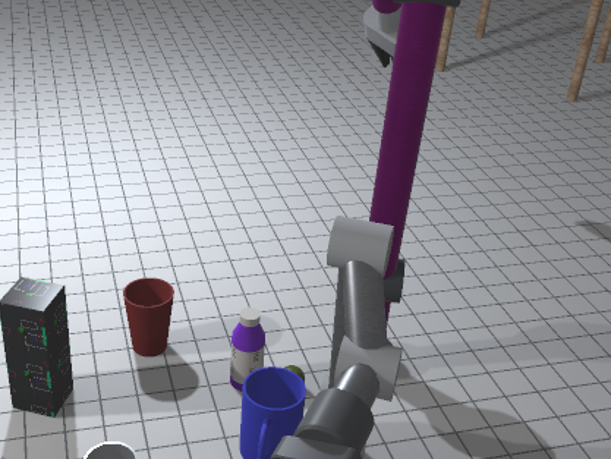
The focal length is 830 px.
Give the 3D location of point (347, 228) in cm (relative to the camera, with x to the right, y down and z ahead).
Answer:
(4.5, -0.2, 90.1)

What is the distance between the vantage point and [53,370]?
113.0cm

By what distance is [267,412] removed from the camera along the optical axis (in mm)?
1066

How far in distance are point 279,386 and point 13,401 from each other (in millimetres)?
384

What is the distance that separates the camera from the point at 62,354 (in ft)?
3.777

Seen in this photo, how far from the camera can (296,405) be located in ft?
3.526

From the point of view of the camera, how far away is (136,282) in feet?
4.223

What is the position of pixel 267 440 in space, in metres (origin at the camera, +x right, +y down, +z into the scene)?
(-0.050, 0.277, 1.091)

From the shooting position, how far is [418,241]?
1.663 m

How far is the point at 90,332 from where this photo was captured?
52.50 inches

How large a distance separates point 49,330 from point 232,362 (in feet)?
0.926

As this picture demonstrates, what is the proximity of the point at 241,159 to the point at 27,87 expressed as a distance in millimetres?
693

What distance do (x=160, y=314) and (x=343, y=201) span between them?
636 mm

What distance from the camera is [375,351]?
879mm

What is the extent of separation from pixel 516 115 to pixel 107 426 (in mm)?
1492

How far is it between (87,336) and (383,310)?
616mm

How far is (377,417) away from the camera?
122.9 centimetres

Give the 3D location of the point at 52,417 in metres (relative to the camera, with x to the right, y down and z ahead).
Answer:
(-0.362, 0.269, 1.163)
